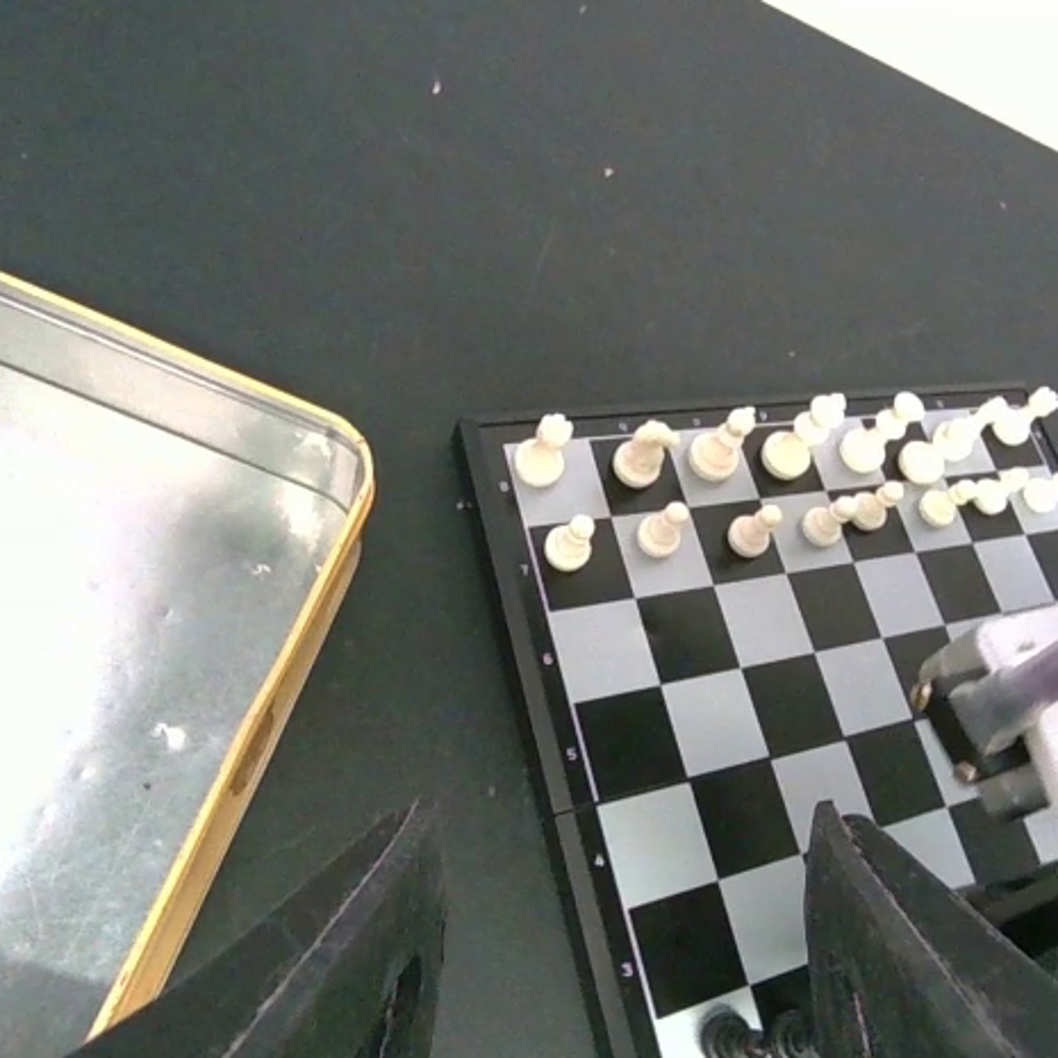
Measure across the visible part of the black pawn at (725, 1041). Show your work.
True span ≈ 1.6 cm
Endpoints: (705, 1051), (755, 1029)
Span in the image = sqrt((755 - 705)^2 + (1051 - 1029)^2) = 55 px
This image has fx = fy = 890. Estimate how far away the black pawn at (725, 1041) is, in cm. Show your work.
Depth = focal length * true span / span in the image = 890 * 1.6 / 55 = 25.9 cm
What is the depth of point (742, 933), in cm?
27.5
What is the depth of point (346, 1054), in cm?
6.8
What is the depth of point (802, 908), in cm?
28.4
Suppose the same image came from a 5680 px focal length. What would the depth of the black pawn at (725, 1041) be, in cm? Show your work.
Depth = focal length * true span / span in the image = 5680 * 1.6 / 55 = 165.2 cm
